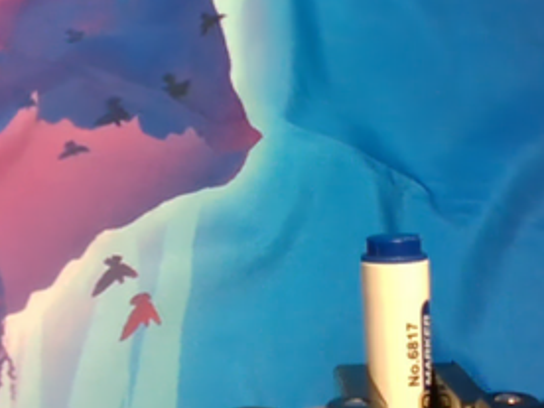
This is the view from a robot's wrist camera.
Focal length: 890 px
Prompt: Point (541, 316) and point (69, 265): which one is nearer to the camera? Reply in plain English.
Response: Point (69, 265) is closer.

Prompt: Please tell me the depth of point (493, 334) as seen from the camera. Give it in cm. Reply in plain English.
Response: Its depth is about 42.0 cm.

Prompt: Does point (176, 152) fall at a range of less than 60 cm from the camera? Reply YES or NO.
Response: YES

